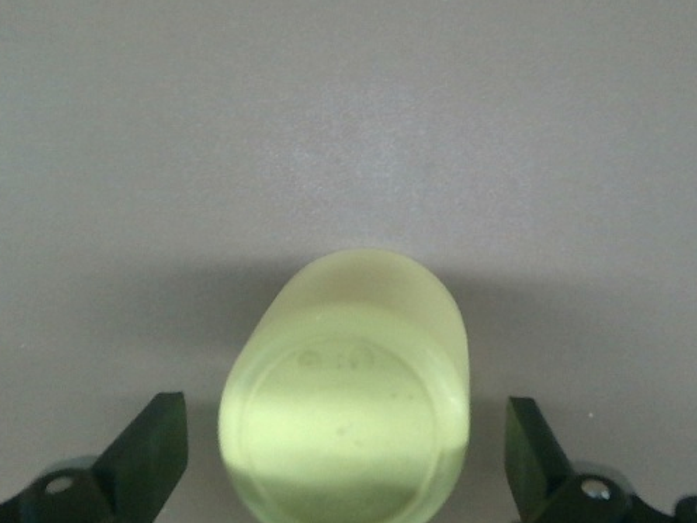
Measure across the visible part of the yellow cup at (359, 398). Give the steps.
True size: about 5.5 cm
Edges: (222, 398), (468, 398)
Size in pixels = 468 - 222 = 246 px
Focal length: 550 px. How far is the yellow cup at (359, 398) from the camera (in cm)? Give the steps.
Distance = focal length * true size / size in pixels = 550 * 5.5 / 246 = 12.3 cm
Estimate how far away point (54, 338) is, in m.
0.203
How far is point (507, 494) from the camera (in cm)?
19.7
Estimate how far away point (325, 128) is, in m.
0.204
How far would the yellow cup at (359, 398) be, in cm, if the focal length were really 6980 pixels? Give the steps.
Distance = focal length * true size / size in pixels = 6980 * 5.5 / 246 = 156.1 cm
